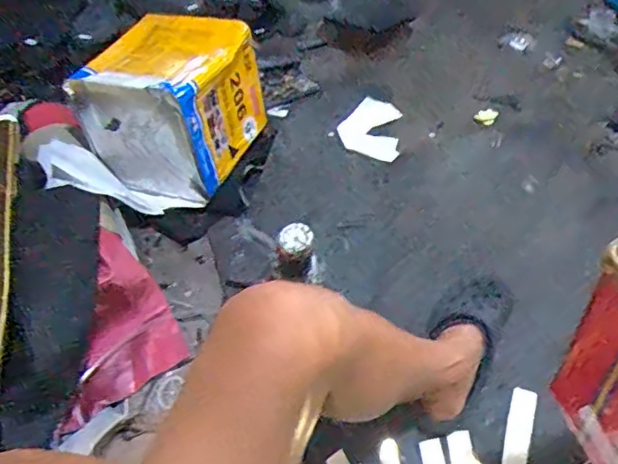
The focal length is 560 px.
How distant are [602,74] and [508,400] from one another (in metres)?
0.831

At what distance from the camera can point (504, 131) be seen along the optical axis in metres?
1.187

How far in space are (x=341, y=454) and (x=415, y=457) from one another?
3.98 inches

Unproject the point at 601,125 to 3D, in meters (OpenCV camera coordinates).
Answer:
(0.609, -0.222, 1.158)

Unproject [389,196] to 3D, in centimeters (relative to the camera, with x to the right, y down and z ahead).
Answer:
(15.7, -7.0, 108.3)

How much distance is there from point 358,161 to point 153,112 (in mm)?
396

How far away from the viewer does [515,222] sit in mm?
1139

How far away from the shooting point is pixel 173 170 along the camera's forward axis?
1003 millimetres

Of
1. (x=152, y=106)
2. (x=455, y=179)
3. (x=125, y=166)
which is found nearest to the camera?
(x=152, y=106)

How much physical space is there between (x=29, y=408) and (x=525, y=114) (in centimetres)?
106.6

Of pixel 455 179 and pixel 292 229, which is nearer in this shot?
pixel 292 229

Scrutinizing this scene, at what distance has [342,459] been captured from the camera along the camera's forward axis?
75.9 centimetres

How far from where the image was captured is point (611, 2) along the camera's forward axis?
52.24 inches

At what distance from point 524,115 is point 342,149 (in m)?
0.401

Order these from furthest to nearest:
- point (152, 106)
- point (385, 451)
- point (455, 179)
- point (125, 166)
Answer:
point (455, 179) > point (125, 166) > point (152, 106) > point (385, 451)

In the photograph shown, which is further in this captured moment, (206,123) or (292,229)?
(206,123)

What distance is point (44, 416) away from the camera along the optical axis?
798mm

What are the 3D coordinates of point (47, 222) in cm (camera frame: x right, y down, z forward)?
(-45.0, -1.7, 96.0)

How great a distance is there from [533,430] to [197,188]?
26.58 inches

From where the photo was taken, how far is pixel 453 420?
0.773m

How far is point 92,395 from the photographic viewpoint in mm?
842

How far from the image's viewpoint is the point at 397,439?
778mm

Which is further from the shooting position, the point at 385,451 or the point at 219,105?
the point at 219,105
